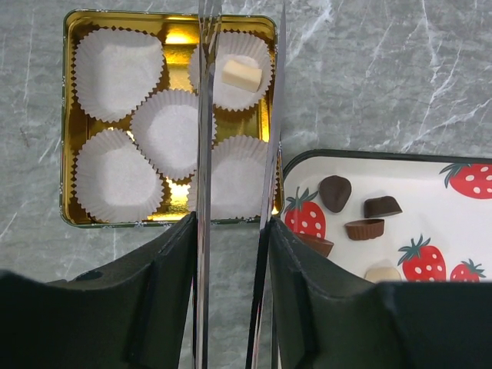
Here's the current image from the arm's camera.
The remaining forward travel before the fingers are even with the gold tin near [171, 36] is 19.4 cm.
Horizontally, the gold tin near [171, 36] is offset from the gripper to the left.
